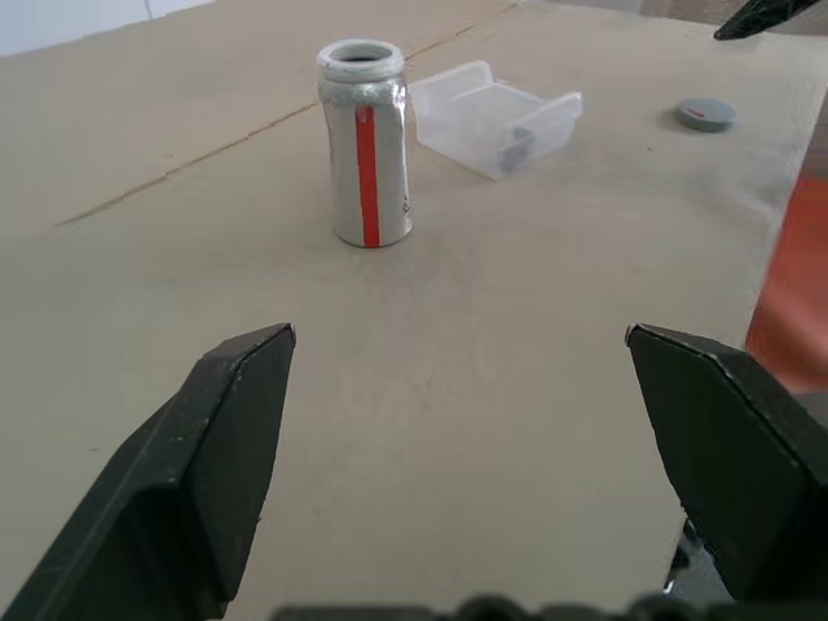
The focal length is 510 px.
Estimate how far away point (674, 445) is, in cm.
8.7
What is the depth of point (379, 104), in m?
0.25
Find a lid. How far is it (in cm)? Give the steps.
Pixel: (705, 114)
Endpoints: (674, 115), (735, 115)
Size in pixels = 735 − 674 = 61 px
True size ≈ 5.1 cm
Distance from the camera = focal length × true size ÷ size in pixels = 510 × 5.1 ÷ 61 = 42.6 cm
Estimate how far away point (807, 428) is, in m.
0.06
